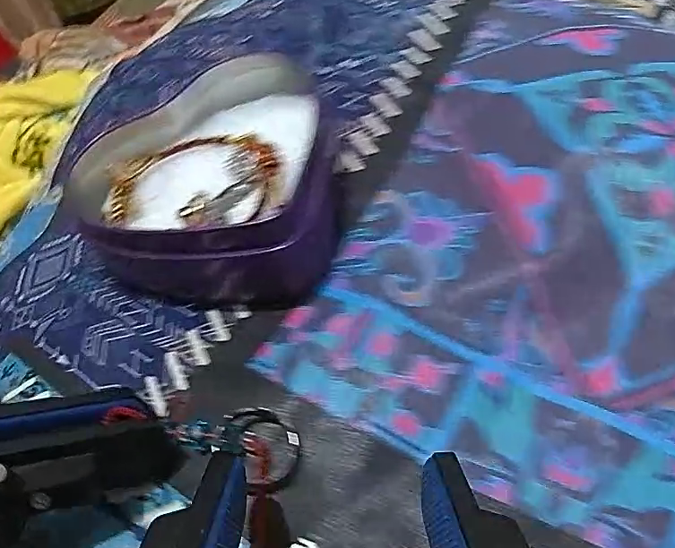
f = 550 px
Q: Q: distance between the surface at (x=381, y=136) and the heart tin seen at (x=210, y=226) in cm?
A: 8.6
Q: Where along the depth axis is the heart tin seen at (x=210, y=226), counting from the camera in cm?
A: 15.1
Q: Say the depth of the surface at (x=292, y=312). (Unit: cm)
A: 16.8
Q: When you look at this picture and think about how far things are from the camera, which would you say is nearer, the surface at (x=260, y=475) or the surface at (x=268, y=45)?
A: surface at (x=260, y=475)
